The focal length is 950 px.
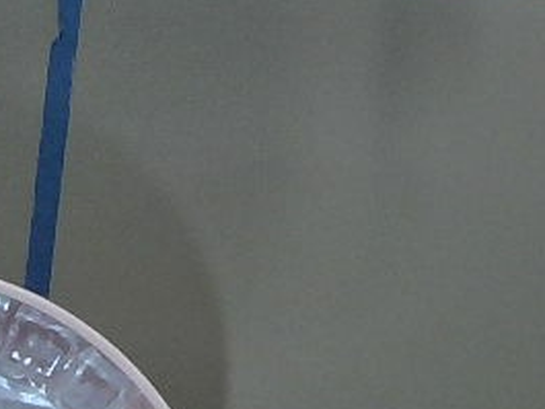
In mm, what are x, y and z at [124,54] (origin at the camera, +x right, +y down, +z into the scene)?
(-57, -58, 364)

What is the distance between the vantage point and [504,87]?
385mm

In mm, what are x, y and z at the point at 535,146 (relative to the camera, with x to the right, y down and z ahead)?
(105, -23, 388)

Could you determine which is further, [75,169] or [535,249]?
[535,249]

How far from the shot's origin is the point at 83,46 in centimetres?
36.1

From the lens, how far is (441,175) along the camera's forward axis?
384mm

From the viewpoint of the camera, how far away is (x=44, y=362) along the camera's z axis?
1.008ft

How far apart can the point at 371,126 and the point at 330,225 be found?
4.2cm

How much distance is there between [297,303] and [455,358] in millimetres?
68

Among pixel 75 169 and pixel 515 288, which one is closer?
pixel 75 169

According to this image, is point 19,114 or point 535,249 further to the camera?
point 535,249

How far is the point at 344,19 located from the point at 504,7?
0.212 ft

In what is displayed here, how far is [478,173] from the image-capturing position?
0.386 metres

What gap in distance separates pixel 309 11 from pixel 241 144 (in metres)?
0.059

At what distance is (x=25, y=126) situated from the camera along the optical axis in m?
0.360

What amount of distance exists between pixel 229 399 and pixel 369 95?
5.21 inches

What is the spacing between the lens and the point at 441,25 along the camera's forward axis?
380 mm

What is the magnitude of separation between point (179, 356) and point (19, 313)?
0.294 ft

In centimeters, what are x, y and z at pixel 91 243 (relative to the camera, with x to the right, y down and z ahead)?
(-7.0, 1.5, 36.6)

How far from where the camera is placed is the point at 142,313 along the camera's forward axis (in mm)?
371

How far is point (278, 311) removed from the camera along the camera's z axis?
378 mm
